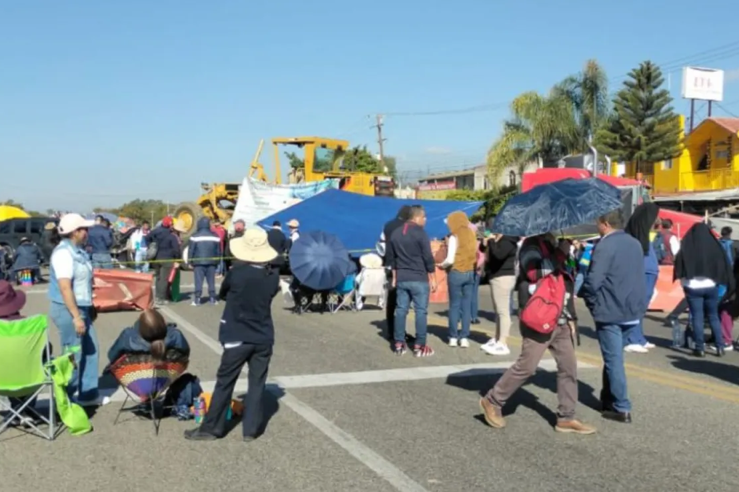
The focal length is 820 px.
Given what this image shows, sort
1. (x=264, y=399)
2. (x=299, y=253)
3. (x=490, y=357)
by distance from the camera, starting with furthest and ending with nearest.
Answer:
(x=299, y=253), (x=490, y=357), (x=264, y=399)

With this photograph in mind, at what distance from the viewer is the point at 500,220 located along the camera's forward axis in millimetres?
7402

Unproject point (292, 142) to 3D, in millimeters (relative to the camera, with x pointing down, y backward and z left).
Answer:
(-3485, -27791, 2579)

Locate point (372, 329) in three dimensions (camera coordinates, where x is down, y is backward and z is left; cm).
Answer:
(131, -1283, -5)

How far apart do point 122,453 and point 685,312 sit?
28.9 ft

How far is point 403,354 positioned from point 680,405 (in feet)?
12.5

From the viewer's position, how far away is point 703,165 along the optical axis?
46.3m

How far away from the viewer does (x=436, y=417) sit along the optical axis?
7.09m

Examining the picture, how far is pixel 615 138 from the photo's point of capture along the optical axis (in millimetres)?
43067

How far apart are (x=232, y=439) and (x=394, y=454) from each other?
1345mm

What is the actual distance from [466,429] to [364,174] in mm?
20673

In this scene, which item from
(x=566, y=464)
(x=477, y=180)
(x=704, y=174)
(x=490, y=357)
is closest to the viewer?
(x=566, y=464)

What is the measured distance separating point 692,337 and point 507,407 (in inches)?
180

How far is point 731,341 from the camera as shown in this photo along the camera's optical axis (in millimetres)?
11227

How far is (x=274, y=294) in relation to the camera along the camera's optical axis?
21.7 ft

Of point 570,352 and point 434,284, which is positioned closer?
point 570,352

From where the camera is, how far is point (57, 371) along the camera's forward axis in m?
6.56

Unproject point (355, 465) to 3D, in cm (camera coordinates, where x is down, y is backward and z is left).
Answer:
(152, -572, 10)

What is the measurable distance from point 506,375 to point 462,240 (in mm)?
4297

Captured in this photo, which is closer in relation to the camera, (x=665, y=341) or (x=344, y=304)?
(x=665, y=341)

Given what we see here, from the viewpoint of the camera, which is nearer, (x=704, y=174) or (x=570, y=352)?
(x=570, y=352)

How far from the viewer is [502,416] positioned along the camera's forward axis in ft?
23.0

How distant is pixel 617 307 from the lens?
22.2 ft
